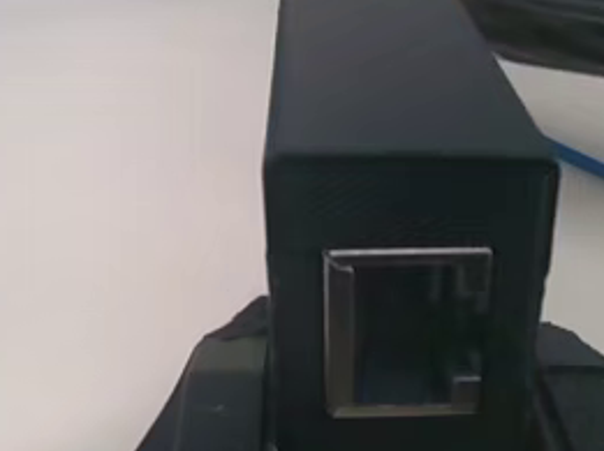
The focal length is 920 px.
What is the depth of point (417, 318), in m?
0.07
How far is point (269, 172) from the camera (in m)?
0.07
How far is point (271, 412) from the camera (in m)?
0.08
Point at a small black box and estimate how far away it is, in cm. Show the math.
Location: (408, 174)
Edges: (271, 351), (533, 351)
Size in the image = 533 - 271 = 262 px
Real size ≈ 2.0 cm
Depth = focal length · real size / size in the image = 920 · 2.0 / 262 = 7.0 cm
